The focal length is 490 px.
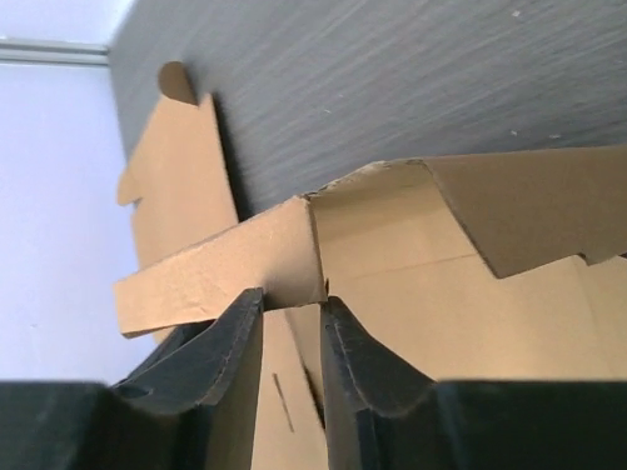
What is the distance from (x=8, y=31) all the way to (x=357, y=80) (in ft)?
2.192

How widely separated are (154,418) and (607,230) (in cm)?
16.2

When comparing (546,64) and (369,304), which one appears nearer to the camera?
(546,64)

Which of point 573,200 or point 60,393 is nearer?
point 60,393

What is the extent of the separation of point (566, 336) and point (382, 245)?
11.7cm

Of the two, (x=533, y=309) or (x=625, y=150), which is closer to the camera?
(x=625, y=150)

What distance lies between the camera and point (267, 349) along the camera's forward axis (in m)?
0.492

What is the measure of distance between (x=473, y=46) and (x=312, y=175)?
0.164 m

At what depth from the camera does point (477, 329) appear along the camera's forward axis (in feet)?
0.873

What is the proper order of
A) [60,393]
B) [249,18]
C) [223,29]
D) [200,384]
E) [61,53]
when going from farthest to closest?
[61,53], [223,29], [249,18], [200,384], [60,393]

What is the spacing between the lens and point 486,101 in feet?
0.862

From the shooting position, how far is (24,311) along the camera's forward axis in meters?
0.739

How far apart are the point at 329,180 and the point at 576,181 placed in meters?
0.226

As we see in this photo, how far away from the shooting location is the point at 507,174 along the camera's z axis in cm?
15.1

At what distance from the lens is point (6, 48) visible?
750 mm

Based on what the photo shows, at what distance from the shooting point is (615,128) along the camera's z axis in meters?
0.216

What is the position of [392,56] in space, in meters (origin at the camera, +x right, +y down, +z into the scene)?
(0.049, -0.112, 0.310)

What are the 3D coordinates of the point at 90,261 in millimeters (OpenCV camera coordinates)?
(-370, 45, 800)

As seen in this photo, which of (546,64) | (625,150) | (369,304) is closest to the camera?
(625,150)

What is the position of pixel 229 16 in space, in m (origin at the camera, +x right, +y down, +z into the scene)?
(-0.079, -0.206, 0.461)

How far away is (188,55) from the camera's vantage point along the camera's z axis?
54.5 cm

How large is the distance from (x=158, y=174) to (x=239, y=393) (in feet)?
2.071

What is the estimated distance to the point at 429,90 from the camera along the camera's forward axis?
291 mm
